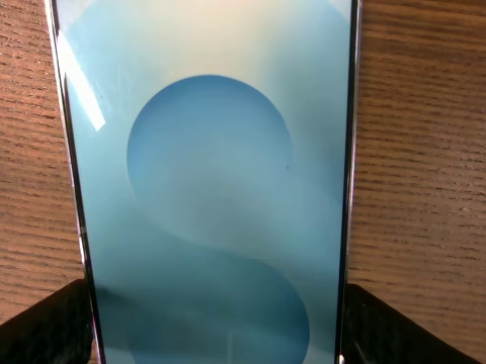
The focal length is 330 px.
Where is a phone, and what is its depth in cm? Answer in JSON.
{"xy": [207, 84], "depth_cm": 7.6}
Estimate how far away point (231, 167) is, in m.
0.080
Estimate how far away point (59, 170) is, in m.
0.090
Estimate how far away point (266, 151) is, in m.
0.079
